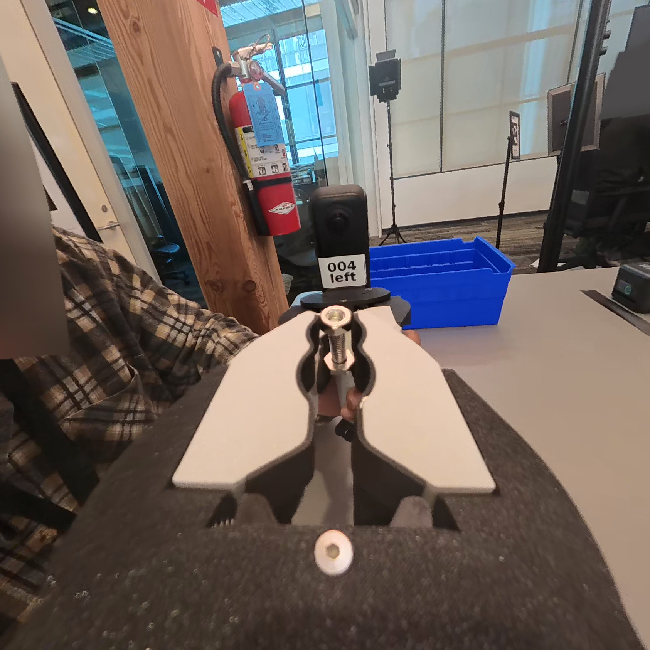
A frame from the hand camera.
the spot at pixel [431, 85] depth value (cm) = 423
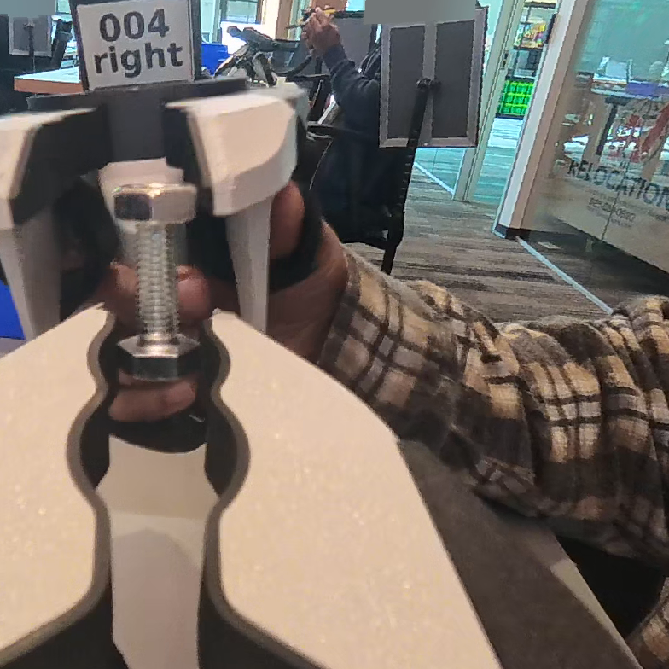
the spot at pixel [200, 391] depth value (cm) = 13
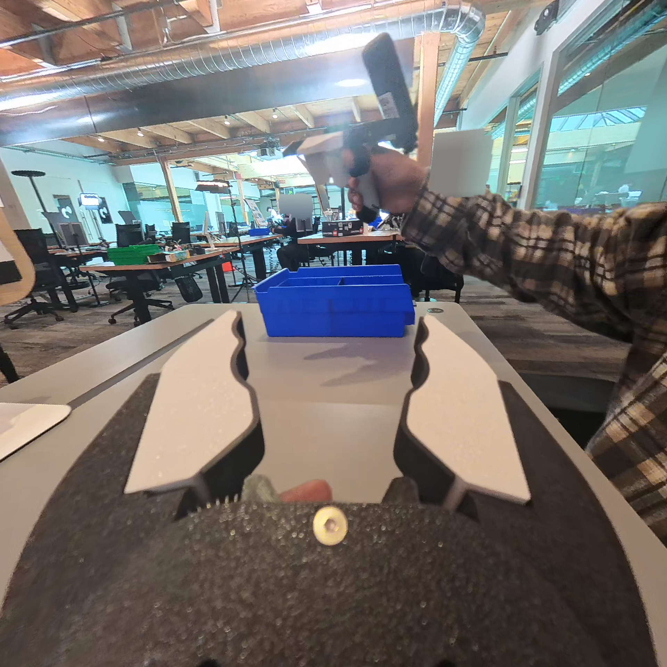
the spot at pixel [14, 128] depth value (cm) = 453
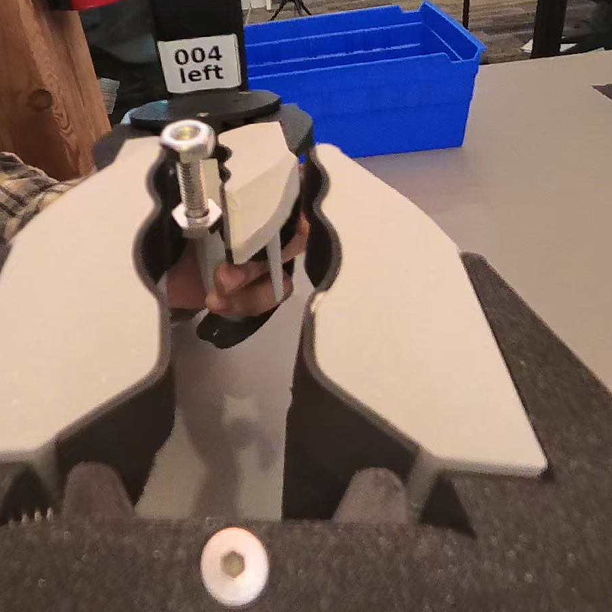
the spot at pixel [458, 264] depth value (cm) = 10
